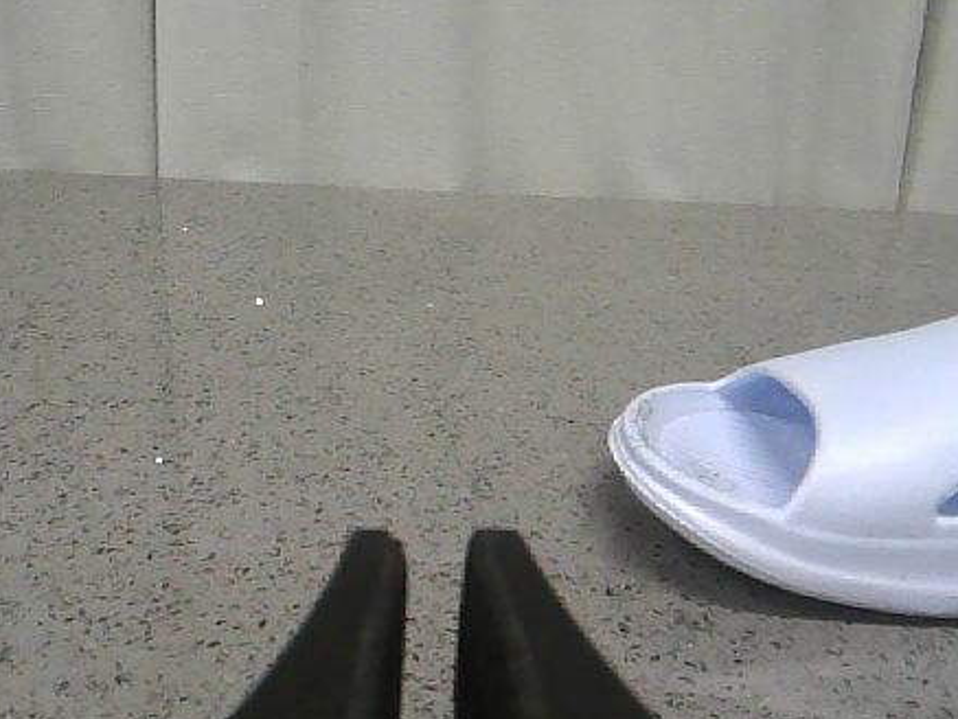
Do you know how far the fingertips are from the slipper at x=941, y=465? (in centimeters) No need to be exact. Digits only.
19
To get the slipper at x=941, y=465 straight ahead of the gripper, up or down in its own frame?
down
